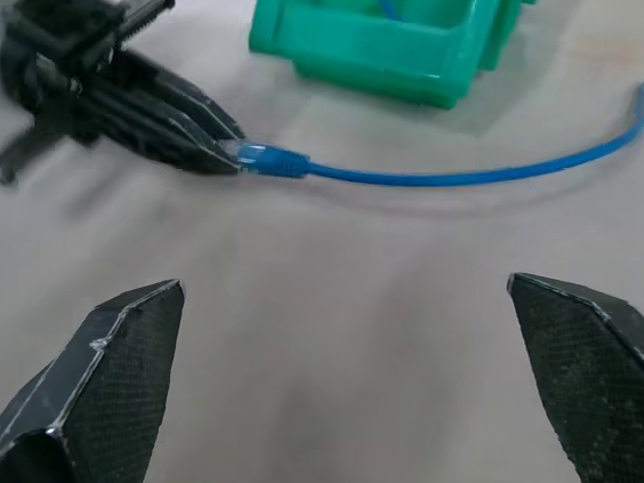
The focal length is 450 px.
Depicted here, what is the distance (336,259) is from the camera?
0.562ft

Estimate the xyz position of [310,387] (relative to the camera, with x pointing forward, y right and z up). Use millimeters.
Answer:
(138, -4, -45)

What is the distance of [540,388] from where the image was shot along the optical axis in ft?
0.299

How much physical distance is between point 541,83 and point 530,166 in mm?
72

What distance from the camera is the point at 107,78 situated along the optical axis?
19.4 centimetres

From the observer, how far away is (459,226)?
177 millimetres

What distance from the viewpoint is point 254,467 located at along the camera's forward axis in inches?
4.73

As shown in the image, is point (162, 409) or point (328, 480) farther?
point (328, 480)

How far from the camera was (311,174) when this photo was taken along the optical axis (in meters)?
0.201

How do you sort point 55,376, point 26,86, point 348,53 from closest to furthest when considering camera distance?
point 55,376, point 26,86, point 348,53

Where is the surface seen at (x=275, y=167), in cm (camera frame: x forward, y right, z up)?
(19.3, -2.0, 3.2)

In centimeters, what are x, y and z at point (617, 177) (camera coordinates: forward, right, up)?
(18.7, 12.0, 2.6)

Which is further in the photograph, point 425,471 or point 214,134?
point 214,134

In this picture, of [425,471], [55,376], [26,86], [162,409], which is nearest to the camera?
[55,376]

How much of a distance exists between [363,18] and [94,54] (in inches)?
4.87

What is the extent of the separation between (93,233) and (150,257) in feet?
0.113

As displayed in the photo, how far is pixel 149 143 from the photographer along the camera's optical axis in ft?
0.623

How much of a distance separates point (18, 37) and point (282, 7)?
0.122 metres

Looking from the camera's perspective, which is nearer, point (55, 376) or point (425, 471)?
point (55, 376)

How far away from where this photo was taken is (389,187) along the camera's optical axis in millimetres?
195

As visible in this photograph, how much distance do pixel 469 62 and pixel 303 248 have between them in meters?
0.112

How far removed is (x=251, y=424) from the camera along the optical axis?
0.421 feet

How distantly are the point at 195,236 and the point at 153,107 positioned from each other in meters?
0.059
